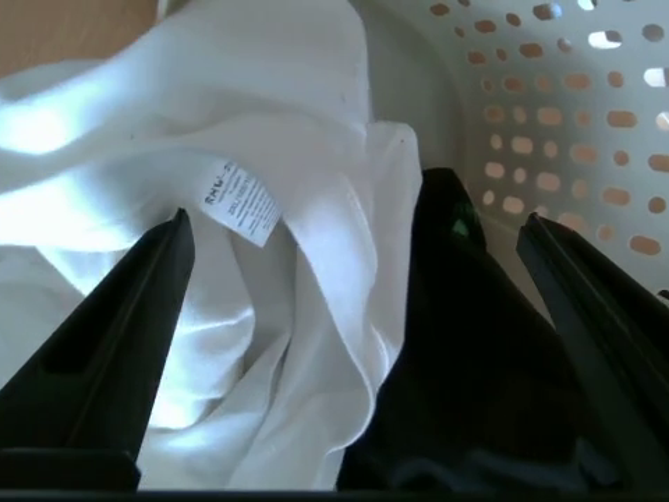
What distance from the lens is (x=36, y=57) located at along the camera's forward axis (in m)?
0.385

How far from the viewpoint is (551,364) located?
238mm

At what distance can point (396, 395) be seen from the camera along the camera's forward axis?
0.742ft

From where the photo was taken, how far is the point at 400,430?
0.704ft

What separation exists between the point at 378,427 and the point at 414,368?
1.46 inches

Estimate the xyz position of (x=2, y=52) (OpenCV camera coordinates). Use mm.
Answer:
(-280, -167, 375)

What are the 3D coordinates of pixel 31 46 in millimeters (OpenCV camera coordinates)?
(-259, -175, 381)

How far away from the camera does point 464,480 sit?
199 millimetres

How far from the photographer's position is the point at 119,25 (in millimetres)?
401

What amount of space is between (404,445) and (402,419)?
1.2 cm

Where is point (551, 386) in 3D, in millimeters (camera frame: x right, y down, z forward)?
(107, 67, 225)

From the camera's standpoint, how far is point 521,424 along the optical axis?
209mm

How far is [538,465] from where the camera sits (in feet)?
0.639

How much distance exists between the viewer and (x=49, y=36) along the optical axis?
38.4 cm
